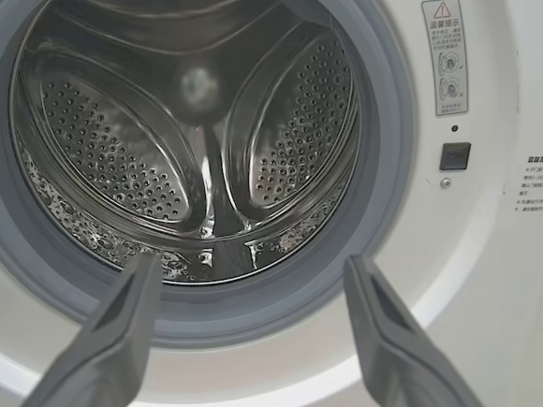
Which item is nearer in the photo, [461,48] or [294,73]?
[461,48]

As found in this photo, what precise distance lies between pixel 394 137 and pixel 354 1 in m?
0.093

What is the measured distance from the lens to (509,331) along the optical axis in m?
0.394

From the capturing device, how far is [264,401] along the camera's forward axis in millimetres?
416

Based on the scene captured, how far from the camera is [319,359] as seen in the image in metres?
0.405

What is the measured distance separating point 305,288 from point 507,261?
6.47 inches

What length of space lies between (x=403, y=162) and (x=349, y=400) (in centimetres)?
23.2

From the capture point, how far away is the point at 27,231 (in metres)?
0.333

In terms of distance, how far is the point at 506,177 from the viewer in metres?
0.334

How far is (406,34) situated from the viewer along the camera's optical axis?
29.8 centimetres

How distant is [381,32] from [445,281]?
0.202 m

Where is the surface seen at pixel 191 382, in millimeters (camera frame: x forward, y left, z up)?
(396, 70, -159)

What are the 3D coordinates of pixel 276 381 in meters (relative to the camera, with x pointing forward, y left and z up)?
(0.412, -0.005, -0.163)

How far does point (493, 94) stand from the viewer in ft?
1.040

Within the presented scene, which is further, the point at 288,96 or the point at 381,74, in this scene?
the point at 288,96

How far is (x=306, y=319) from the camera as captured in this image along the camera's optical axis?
38.8 centimetres
